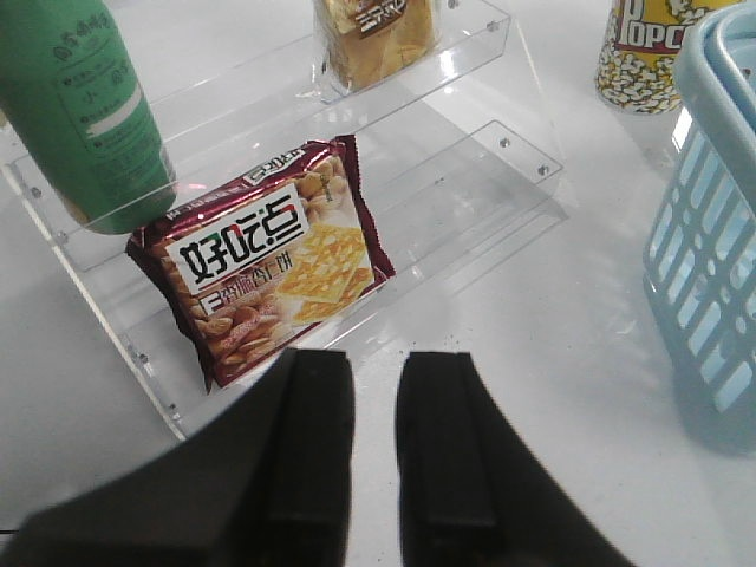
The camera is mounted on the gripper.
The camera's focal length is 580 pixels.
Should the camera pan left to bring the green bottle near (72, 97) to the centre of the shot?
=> yes
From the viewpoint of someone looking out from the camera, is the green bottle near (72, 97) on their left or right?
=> left
